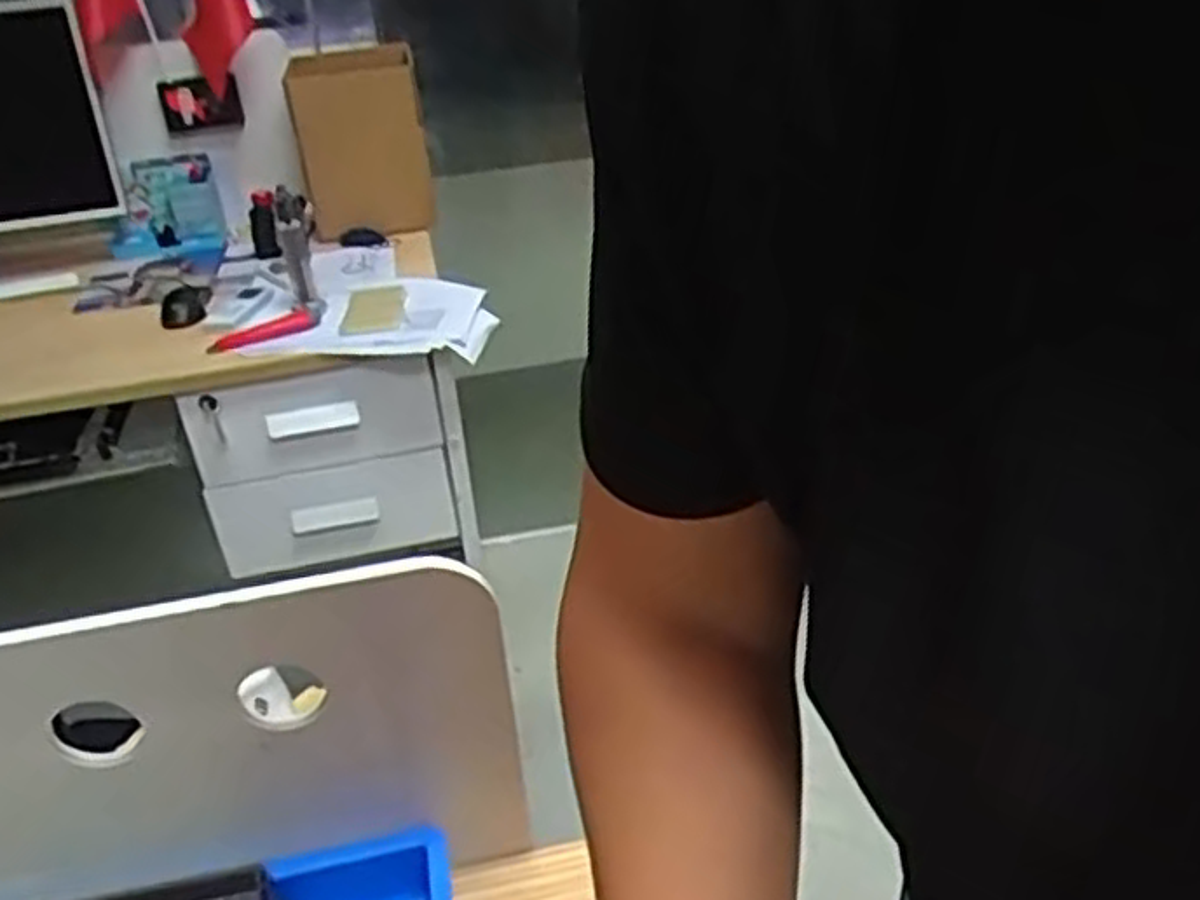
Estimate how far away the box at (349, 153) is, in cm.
171.5
